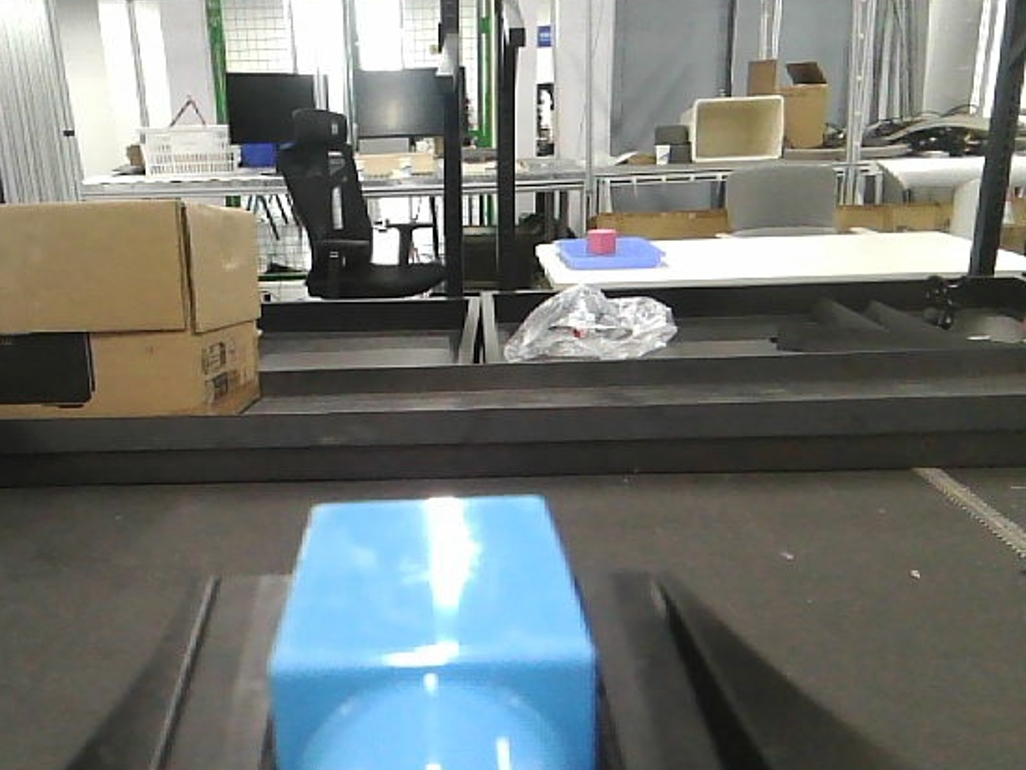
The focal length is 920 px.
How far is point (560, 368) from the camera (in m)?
1.175
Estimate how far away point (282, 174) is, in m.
3.251
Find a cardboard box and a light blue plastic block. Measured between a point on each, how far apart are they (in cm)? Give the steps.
Cardboard box: pixel (21, 310), depth ≈ 94.1 cm
Light blue plastic block: pixel (435, 653), depth ≈ 7.9 cm
Offset across the image ≈ 42.3 cm
Depth offset = 94.1 - 7.9 = 86.2 cm
Total distance = √(offset across the image² + depth offset²) = √(42.3² + 86.2²) = 96.0 cm
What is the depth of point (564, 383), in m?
1.177
